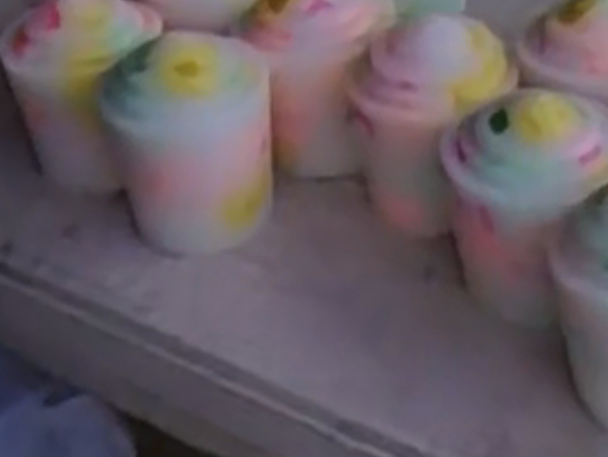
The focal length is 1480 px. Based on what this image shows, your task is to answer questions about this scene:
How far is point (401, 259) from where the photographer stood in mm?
504

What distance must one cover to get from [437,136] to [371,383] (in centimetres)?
8.0

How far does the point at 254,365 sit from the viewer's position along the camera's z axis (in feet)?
1.536

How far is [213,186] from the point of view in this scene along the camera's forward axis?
493 mm

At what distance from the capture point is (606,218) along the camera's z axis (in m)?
0.390

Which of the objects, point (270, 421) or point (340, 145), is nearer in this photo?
point (270, 421)

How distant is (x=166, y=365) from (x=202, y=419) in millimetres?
21

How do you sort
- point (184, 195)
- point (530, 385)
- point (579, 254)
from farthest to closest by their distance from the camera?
1. point (184, 195)
2. point (530, 385)
3. point (579, 254)

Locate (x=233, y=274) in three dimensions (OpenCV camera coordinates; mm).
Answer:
(-24, 16, 509)

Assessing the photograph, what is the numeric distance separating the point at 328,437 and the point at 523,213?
0.089m

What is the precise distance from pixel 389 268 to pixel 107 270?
3.85 inches

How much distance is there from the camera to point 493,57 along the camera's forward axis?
48.2 centimetres

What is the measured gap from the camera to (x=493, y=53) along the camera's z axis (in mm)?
482

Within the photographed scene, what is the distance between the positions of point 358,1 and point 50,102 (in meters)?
0.115

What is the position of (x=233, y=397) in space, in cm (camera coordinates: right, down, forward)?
(-2.2, 5.3, 47.1)

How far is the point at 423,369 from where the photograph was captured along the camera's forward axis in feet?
1.496

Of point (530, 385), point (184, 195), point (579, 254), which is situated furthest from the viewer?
point (184, 195)

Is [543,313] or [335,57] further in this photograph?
[335,57]

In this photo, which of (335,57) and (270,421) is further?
(335,57)

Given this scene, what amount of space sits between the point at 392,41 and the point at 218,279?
0.100m

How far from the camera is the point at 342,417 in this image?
0.444 meters

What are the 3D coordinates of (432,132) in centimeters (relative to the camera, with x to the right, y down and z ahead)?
(4.1, -3.1, 47.1)

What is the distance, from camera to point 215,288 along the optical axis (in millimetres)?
503
